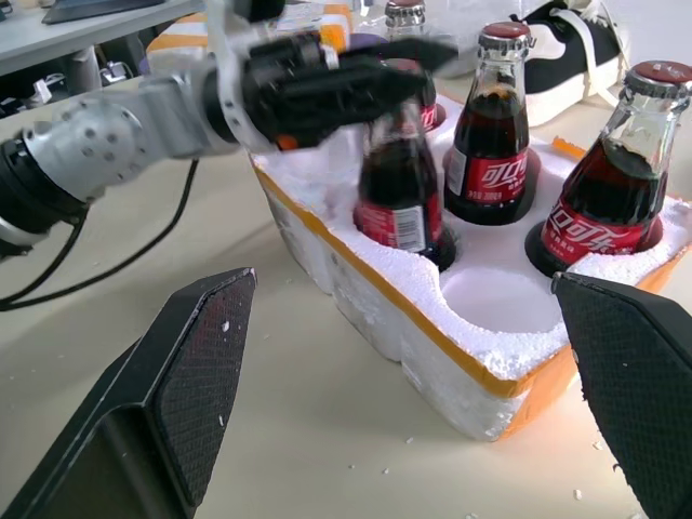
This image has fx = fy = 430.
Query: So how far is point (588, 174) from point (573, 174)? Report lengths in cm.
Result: Around 1.3 centimetres.
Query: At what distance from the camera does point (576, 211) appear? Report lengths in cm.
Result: It's 22.9 centimetres away.
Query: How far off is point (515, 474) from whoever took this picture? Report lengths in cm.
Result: Around 23.6 centimetres.
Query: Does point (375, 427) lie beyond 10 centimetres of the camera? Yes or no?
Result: yes
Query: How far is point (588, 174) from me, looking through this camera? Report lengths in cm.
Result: Around 22.2 centimetres.
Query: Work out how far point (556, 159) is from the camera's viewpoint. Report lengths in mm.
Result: That's 288 millimetres.
